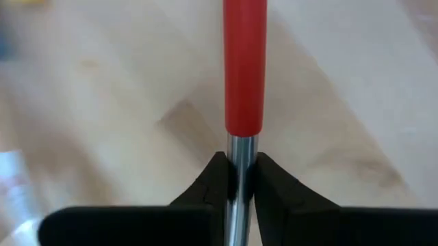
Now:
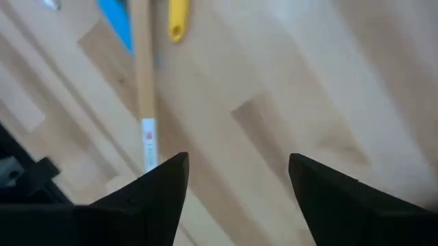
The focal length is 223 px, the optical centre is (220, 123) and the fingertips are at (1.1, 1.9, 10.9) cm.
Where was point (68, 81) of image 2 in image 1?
out of view
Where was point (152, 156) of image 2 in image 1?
[29, 212]
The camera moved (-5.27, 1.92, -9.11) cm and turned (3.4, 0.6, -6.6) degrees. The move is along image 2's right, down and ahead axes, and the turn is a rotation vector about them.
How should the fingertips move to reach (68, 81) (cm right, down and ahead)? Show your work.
Match in image 1: out of view, so can't triangulate
Depth: about 24.2 cm
Right of the camera: about -16.8 cm
Down from the camera: about -4.6 cm
From the fingertips = (right, down, depth) - fingertips = (-16.8, -4.6, 24.2) - (1.1, 1.9, 10.9) = (-17.9, -6.5, 13.3) cm
Between the fingers? no
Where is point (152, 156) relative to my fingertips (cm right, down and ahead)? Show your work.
Match in image 1: (29, 212)
Lens distortion: small
With the camera's turn undone = (29, 212) rotated by (-3.4, -0.6, 6.6) degrees = (10, 205)
Disparity in x = 10 - 152 = -142 px
Pixels from centre = 10 - 220 = -210 px
Depth = (focal length * move right - pixels from centre * move ahead) / disparity = (223 * (-5.27) - (-210) * (-9.11)) / (-142) = (-1175.21 - 1913.1) / (-142) = -3088.31 / (-142) = 21.7 cm
Right of the camera = (x - centre x) * depth / focal length = (152 - 220) * 21.7 / 223 = -6.6 cm
Down from the camera = (y - centre y) * depth / focal length = (156 - 123) * 21.7 / 223 = 3.2 cm
From the fingertips = (right, down, depth) - fingertips = (-6.6, 3.2, 21.7) - (1.1, 1.9, 10.9) = (-7.7, 1.3, 10.8) cm
Between the fingers? no
